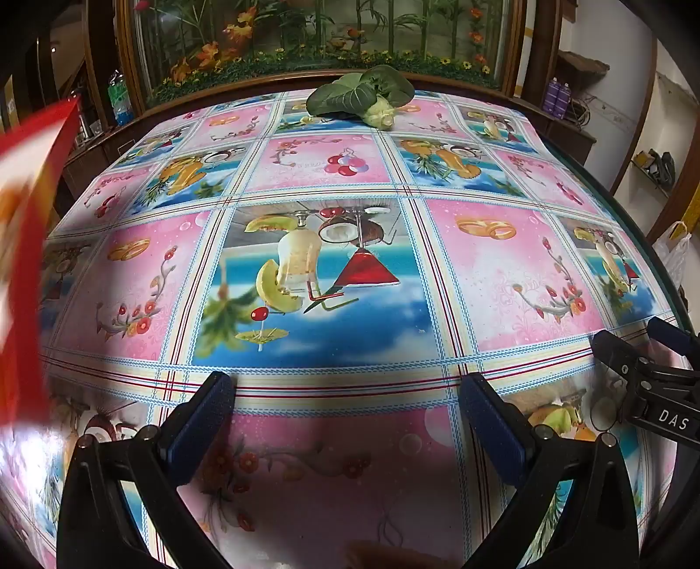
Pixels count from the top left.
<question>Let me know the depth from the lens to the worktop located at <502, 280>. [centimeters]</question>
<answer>14.8 cm or so.</answer>
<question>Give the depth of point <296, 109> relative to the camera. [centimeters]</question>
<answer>It's about 33.4 cm away.</answer>
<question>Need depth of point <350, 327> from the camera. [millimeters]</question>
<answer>129 mm from the camera.</answer>
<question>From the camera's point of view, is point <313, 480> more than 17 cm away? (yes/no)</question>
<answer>no</answer>
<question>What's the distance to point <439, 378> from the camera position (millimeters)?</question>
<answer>The depth is 113 mm.</answer>
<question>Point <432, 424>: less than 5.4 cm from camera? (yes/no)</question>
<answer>no</answer>
